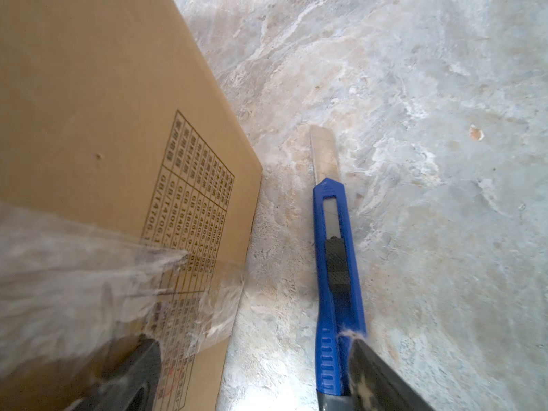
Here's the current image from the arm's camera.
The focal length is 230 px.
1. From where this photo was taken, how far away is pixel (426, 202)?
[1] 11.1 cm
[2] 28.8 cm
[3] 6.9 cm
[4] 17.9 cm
[4] 17.9 cm
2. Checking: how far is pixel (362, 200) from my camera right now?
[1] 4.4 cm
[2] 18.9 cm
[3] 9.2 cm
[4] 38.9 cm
[2] 18.9 cm
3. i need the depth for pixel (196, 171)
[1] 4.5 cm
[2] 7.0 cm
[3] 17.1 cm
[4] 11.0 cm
[4] 11.0 cm
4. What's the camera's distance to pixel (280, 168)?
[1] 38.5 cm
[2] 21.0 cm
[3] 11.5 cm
[2] 21.0 cm
